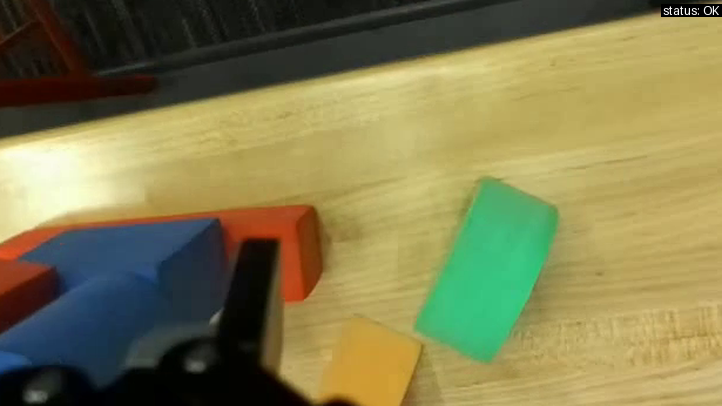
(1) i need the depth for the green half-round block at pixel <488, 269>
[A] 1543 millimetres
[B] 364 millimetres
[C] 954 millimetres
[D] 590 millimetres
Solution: [B]
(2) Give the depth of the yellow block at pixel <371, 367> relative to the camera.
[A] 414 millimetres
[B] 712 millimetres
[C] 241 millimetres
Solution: [A]
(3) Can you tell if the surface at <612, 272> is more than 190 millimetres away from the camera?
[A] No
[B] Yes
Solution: [B]
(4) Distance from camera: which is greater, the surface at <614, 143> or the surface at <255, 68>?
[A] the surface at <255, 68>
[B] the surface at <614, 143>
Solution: [A]
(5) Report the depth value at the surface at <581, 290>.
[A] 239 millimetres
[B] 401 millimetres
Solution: [B]
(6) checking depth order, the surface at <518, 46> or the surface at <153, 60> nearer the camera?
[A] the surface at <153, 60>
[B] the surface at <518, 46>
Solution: [B]
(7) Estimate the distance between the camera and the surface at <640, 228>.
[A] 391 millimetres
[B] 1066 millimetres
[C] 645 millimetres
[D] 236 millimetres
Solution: [A]
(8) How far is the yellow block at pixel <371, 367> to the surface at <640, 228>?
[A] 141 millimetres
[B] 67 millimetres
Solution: [A]
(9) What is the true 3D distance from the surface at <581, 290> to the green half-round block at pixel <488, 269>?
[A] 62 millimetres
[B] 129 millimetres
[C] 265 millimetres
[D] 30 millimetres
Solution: [A]
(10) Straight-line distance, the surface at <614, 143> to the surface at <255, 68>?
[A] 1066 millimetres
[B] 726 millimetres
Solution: [A]
